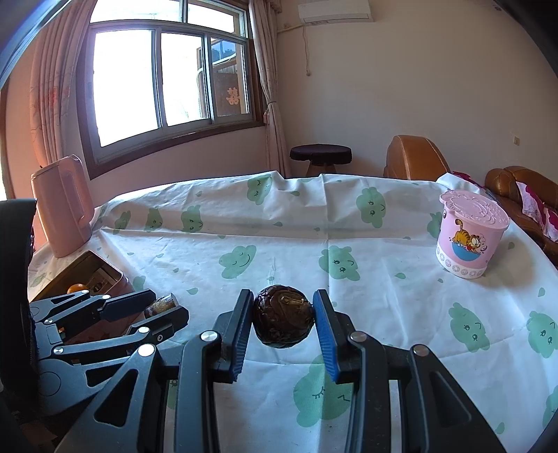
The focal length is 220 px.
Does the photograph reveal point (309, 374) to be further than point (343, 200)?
No

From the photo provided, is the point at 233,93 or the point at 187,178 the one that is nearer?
the point at 187,178

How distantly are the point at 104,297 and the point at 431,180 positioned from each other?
1.20m

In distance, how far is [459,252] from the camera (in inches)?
7.31

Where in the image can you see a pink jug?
(64,206)

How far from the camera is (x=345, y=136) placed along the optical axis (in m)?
2.04

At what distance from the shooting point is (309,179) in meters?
0.34

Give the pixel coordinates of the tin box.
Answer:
[104, 275]

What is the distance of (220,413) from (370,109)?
7.932ft

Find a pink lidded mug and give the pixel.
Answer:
(468, 233)

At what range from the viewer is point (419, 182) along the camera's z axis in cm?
30.5

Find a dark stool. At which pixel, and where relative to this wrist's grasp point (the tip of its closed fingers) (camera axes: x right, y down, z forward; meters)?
[321, 155], offset (0.352, -0.790, 1.646)

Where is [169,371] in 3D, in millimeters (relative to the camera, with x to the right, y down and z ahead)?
(-42, 50, 61)

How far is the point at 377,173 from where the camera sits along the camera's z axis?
2.09 metres

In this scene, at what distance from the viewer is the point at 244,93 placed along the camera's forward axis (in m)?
1.82

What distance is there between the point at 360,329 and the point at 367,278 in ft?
0.23

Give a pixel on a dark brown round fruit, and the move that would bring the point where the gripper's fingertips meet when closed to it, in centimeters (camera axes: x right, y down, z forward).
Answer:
[281, 322], offset (-0.1, 0.6, -2.4)

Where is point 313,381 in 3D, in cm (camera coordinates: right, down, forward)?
(2.3, 10.1, 12.8)

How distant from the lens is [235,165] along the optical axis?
6.051 ft

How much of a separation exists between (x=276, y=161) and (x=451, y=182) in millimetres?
2067

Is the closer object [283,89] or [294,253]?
[294,253]

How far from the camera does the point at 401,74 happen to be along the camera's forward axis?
1.40 metres
